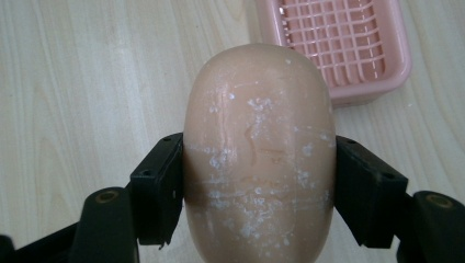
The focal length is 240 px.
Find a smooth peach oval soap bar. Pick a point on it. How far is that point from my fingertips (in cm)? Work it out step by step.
Where the fingertips would meet: at (250, 145), depth ~ 11.2 cm
Smooth peach oval soap bar: at (259, 161), depth ~ 7.4 cm
Forward = object depth - fingertip depth = 7.4 - 11.2 = -3.8 cm
Right of the fingertips ~ 0.0 cm
Down from the fingertips ~ 0.3 cm
Distance = sqrt(forward**2 + right**2 + down**2) = sqrt((-3.8)**2 + 0.0**2 + 0.3**2) = 3.8 cm
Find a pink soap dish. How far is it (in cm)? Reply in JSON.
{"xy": [346, 33], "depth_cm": 17.0}
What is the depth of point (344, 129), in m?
0.179
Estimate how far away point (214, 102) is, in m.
0.078
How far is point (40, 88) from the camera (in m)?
0.186
